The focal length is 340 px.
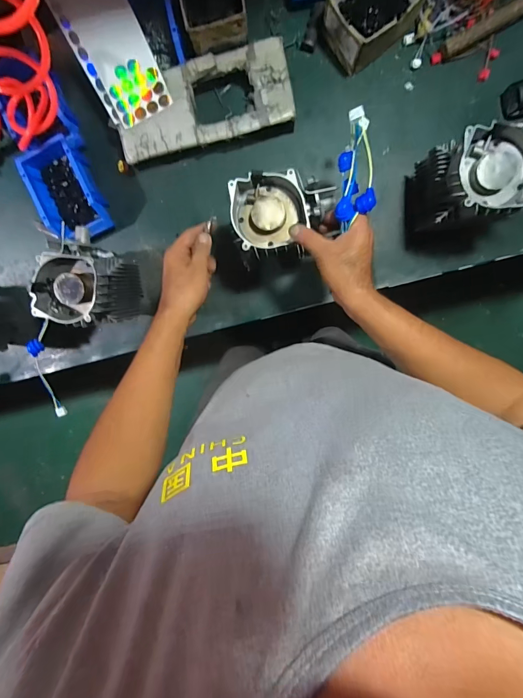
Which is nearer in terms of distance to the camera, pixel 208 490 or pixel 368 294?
pixel 208 490

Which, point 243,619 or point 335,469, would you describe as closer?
point 243,619

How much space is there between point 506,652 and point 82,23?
2.983 ft

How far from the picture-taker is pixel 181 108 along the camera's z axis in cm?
61.3

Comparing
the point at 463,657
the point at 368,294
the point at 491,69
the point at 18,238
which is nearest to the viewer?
the point at 463,657

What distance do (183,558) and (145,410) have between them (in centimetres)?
22.6

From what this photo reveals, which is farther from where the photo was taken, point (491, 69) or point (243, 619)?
point (491, 69)

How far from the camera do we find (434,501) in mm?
195

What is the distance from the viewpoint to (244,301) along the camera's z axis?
28.44 inches

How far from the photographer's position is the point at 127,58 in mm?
581

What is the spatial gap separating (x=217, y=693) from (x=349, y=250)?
42.6 cm

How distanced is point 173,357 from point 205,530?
0.260 metres

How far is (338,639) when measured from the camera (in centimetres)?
14.9

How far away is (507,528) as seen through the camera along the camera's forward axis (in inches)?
7.14

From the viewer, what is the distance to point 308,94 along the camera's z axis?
25.97 inches

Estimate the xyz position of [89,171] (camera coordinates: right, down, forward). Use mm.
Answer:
(-356, -367, 671)

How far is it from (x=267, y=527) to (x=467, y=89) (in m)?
0.834

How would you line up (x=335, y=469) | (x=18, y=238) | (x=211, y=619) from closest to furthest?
(x=211, y=619) → (x=335, y=469) → (x=18, y=238)

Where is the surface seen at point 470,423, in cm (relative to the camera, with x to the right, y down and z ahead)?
(14.4, 5.0, 25.1)

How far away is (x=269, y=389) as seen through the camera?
36.7cm

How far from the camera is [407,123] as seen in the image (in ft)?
2.158

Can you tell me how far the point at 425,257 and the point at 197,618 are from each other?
0.698m

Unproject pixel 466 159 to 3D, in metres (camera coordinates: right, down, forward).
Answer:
(0.302, -0.281, 0.511)
